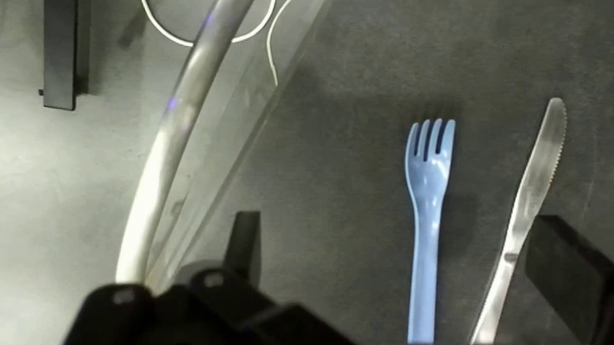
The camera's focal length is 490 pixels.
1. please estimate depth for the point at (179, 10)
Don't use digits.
one hundred nineteen centimetres
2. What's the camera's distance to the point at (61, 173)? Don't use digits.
one hundred twenty-eight centimetres
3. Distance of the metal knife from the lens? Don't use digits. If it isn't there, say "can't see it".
thirty-one centimetres
